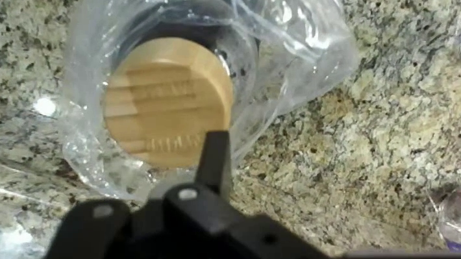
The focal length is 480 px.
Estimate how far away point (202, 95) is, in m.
0.181
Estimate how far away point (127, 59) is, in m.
0.185
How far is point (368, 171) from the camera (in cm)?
47.0
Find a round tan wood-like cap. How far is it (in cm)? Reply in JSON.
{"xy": [167, 102], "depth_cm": 18.2}
